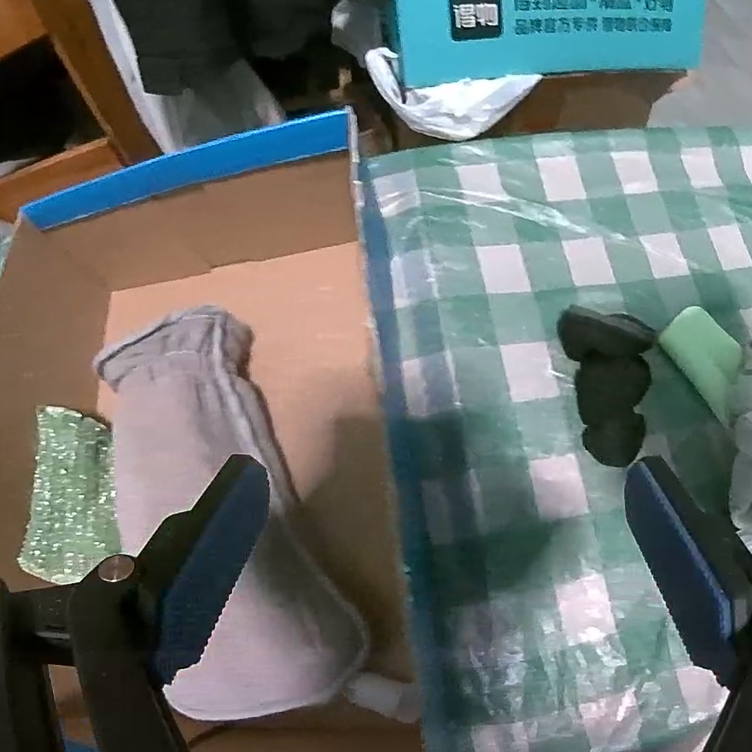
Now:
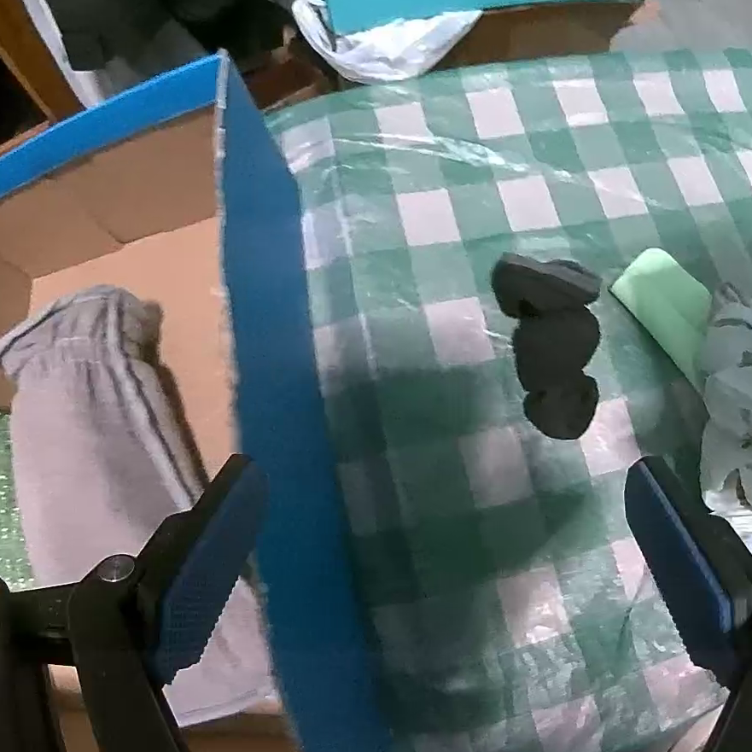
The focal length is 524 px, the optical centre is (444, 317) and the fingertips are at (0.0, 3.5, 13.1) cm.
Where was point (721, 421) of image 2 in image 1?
[749, 453]
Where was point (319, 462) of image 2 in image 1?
[403, 478]
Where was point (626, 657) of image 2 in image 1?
[661, 657]
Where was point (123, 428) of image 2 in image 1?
[228, 439]
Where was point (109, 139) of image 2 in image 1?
[227, 171]
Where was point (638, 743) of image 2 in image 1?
[669, 735]
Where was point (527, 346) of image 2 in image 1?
[586, 386]
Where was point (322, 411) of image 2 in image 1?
[406, 434]
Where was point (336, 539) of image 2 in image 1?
[416, 547]
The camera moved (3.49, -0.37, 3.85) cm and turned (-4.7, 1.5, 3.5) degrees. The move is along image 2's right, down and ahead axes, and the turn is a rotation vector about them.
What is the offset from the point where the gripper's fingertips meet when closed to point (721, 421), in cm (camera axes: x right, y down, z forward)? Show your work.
Same point in image 1: (749, 453)
Lens distortion: too large to triangulate
Depth ≈ 20.6 cm
Right of the camera ≈ 12.3 cm
Down from the camera ≈ 4.6 cm
Offset = (right, down, depth) − fingertips = (12.3, 4.6, 20.6) − (0.0, 3.5, 13.1) = (12.3, 1.1, 7.5) cm
Between the fingers? no
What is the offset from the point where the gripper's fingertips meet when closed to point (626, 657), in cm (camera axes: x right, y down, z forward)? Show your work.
Same point in image 1: (661, 657)
Lens distortion: too large to triangulate
Depth ≈ 19.6 cm
Right of the camera ≈ 8.5 cm
Down from the camera ≈ 15.9 cm
Offset = (right, down, depth) − fingertips = (8.5, 15.9, 19.6) − (0.0, 3.5, 13.1) = (8.5, 12.4, 6.5) cm
Between the fingers? no
